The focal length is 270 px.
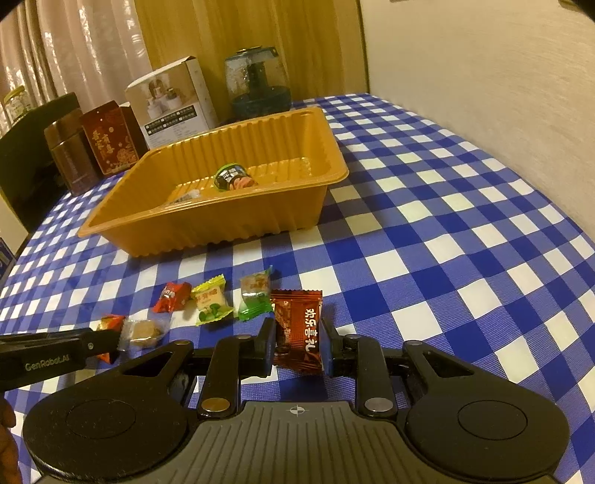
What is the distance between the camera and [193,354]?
84 millimetres

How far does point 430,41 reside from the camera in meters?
0.323

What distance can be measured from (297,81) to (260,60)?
16.7cm

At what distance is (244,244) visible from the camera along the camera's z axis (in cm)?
26.0

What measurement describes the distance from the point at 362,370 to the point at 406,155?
340mm

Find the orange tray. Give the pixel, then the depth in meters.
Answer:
(230,208), 0.222 meters

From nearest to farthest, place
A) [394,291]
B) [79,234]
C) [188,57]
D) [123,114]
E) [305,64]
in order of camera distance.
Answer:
[394,291]
[79,234]
[188,57]
[123,114]
[305,64]

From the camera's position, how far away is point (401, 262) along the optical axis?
210 mm

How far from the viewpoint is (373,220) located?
9.94 inches

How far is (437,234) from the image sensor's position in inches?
8.79

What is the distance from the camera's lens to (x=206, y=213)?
225mm

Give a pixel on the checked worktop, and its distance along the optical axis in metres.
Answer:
(446, 238), 0.218 metres

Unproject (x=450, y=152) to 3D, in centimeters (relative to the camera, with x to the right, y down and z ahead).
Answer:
(21.5, -14.7, 32.9)

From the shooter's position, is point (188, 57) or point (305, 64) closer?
point (188, 57)

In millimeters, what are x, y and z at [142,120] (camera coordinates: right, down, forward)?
(-303, -266, 435)

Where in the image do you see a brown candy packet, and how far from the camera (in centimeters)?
(298, 330), 14.5 centimeters

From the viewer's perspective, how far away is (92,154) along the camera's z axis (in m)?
0.482

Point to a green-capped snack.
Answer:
(232, 178)

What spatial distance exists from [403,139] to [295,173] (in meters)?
0.183

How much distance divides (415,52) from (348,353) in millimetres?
537

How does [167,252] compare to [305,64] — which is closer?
[167,252]
